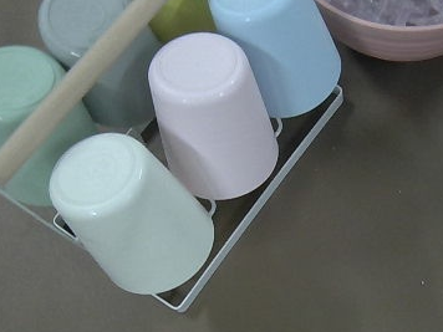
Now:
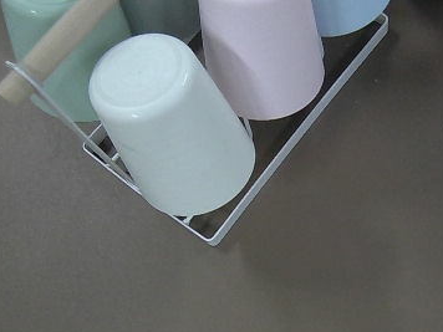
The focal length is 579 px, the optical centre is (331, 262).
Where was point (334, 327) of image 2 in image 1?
out of view
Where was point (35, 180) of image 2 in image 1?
[9, 255]
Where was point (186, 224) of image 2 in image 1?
[153, 295]
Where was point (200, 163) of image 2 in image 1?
[159, 249]
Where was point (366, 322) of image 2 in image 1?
out of view
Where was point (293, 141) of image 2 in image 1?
[253, 211]
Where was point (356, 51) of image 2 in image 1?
[313, 121]
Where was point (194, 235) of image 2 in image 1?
[162, 304]
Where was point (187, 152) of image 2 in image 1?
[145, 240]
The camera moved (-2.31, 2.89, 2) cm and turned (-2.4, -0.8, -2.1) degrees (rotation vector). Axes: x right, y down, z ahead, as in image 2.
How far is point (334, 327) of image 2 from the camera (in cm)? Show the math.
In image 1: out of view, so can't triangulate
Estimated depth ≈ 41.7 cm
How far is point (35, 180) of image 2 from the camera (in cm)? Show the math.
In image 1: (9, 255)
Lens distortion: small
With the camera's turn undone = (9, 255) rotated by (2.4, 0.8, 2.1) degrees = (20, 219)
Disparity in y = 219 − 180 = 39 px
Pixels from centre = 219 − 262 = -43 px
Depth = (focal length × move down − pixels from centre × move ahead) / disparity = (579 × 2.89 − (-43) × 2) / 39 = (1673.31 − (-86)) / 39 = 1759.31 / 39 = 45.1 cm
